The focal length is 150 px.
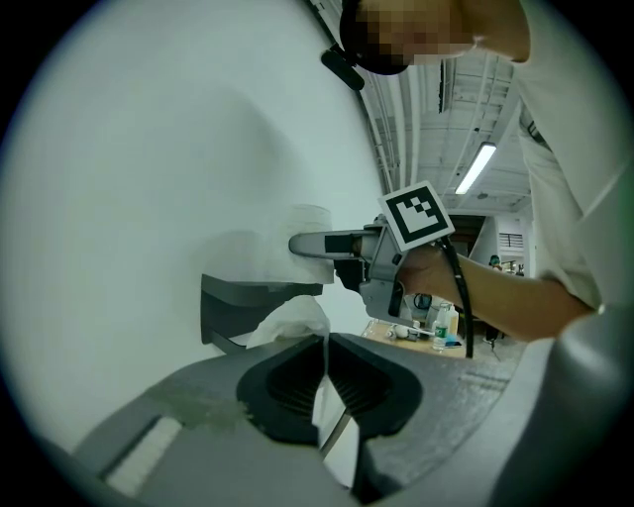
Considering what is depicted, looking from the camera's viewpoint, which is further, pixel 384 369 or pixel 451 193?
pixel 451 193

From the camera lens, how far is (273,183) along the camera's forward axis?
0.27 m

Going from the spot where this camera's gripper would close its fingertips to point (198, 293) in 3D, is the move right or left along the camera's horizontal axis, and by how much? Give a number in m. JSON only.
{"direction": "left", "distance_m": 0.167}

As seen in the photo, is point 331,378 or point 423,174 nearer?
point 331,378

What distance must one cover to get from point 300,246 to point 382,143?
192.2 cm

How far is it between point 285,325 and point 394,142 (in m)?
2.01

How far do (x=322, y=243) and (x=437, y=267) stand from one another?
0.13 meters

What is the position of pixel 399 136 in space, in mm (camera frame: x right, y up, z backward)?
(814, 1211, -1154)

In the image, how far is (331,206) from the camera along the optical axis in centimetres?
50.0

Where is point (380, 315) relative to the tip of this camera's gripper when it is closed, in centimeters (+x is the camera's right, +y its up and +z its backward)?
(6.2, -1.4, -4.5)

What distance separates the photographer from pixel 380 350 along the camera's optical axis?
69mm

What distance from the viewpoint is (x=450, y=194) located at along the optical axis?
2.16 meters

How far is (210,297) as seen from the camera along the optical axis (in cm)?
17.9

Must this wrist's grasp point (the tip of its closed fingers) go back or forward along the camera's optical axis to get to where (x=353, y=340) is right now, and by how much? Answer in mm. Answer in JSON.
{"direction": "back", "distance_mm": 23}

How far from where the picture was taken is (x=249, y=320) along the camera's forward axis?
0.23 meters

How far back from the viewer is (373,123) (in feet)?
3.53

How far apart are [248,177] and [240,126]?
9.3 centimetres

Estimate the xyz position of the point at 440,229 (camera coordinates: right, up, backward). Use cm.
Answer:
(11.2, 2.5, -11.4)

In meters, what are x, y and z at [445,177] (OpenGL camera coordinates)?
(2.073, 1.290, -1.847)

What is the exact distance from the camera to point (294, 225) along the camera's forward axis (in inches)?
7.94

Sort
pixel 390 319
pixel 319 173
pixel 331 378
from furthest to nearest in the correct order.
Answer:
pixel 319 173
pixel 390 319
pixel 331 378

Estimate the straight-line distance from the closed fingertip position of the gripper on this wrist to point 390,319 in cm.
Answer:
8.4

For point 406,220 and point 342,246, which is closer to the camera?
point 406,220

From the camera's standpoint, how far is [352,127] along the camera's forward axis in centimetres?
73.6

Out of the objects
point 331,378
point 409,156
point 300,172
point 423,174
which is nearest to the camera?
point 331,378

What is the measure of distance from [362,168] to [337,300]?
840mm

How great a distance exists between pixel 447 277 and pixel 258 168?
32.0cm
